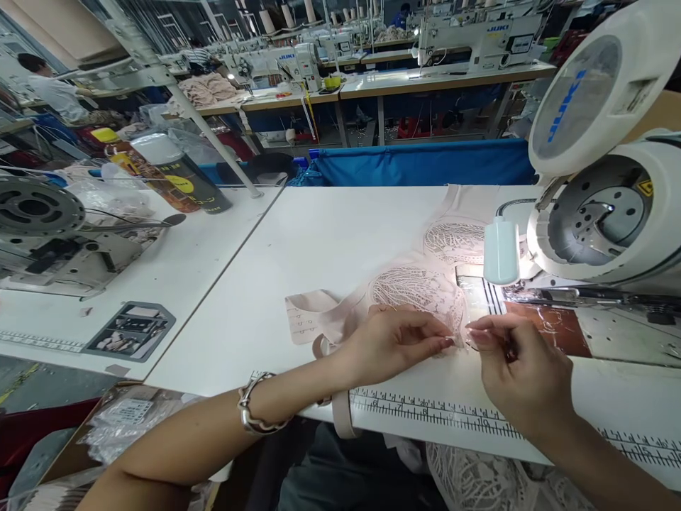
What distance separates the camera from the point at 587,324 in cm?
25.4

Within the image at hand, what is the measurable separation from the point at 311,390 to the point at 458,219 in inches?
15.98

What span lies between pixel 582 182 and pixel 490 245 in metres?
0.090

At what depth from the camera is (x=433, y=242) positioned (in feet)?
1.180

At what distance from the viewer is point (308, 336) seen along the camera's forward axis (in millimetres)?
302

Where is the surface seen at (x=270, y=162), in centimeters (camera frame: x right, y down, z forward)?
(-21.6, -38.9, 72.4)

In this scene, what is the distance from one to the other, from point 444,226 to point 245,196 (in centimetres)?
49.0

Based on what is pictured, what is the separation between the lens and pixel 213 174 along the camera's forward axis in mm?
809

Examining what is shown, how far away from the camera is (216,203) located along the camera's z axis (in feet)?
1.801

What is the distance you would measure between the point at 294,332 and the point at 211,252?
0.926 ft

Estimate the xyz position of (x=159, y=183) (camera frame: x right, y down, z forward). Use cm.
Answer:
(-37.6, -20.1, 49.5)

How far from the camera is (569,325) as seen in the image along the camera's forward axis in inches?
10.11

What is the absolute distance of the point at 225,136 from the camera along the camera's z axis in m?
2.077

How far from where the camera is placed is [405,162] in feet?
2.270

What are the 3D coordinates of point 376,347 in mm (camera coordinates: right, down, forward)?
(32, 108, 195)

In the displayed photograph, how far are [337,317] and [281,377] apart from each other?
9.3 cm

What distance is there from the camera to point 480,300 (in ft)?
0.977

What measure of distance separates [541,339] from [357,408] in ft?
0.679
